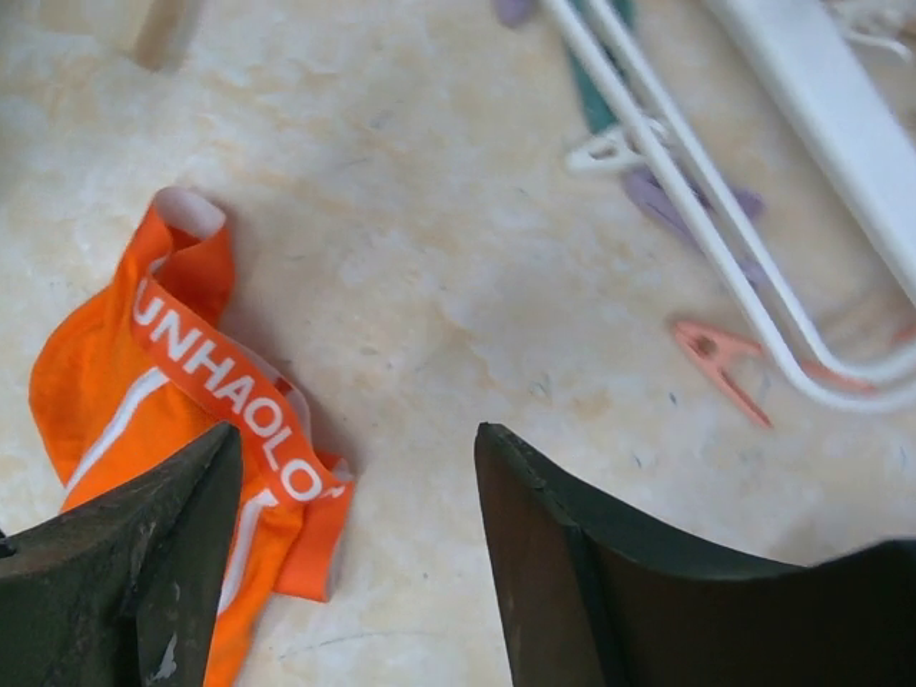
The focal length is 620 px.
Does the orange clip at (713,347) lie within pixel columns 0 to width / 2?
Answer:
No.
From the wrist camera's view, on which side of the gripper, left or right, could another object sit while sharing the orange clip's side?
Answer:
Right.
